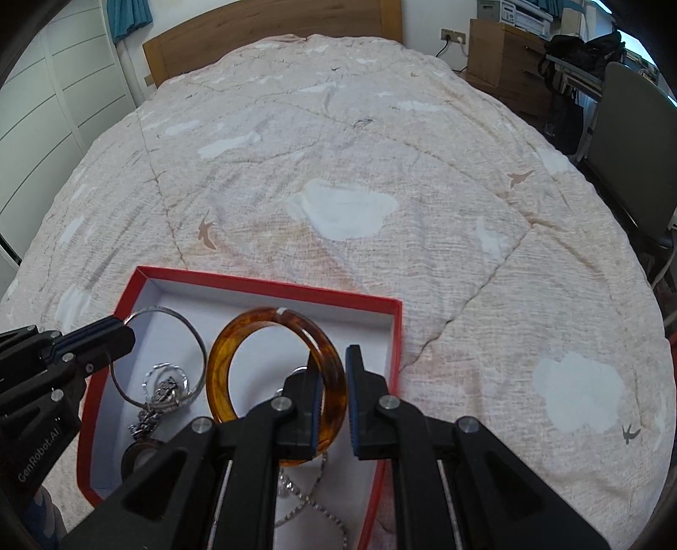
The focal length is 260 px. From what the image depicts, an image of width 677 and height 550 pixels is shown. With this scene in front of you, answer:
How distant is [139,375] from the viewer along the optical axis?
15.8 cm

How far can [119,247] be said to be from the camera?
24.1 centimetres

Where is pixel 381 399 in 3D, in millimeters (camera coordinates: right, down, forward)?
(15, 38, 79)

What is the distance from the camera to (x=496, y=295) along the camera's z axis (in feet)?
0.554

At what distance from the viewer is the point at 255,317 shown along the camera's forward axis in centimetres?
11.9

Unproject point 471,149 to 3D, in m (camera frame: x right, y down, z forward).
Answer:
(0.182, -0.182, 0.278)

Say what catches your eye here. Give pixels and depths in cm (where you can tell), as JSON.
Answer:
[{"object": "silver chain", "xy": [300, 495]}, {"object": "wooden cabinet", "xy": [503, 55]}, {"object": "silver charm", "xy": [165, 389], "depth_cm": 15.0}, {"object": "amber bangle", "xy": [262, 321]}, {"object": "thin silver bangle", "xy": [163, 313]}]

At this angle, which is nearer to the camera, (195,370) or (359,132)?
(195,370)

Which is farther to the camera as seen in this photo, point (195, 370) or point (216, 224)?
point (216, 224)

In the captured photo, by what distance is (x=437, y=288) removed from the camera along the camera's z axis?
17.7 cm

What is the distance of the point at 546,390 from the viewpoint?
121 mm

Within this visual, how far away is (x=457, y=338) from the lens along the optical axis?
0.157 m

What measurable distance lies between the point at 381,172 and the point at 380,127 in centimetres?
14.0

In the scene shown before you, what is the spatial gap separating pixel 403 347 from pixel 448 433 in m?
0.097

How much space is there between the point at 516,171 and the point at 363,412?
0.335 metres

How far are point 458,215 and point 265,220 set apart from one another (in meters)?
0.176

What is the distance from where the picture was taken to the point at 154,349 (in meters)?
0.169

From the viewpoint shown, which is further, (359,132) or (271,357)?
(359,132)
